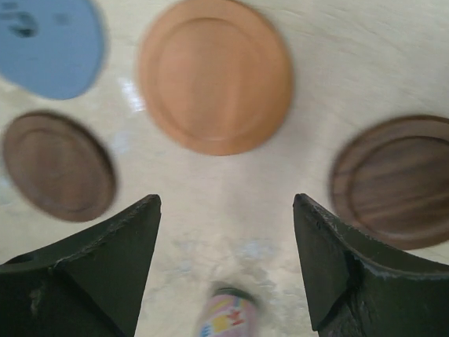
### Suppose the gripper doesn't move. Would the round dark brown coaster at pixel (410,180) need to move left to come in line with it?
yep

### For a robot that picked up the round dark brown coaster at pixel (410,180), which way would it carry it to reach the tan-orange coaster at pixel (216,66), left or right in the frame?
left

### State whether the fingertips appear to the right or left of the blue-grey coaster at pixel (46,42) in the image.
right

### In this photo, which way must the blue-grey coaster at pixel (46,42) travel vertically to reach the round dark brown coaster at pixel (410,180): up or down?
down

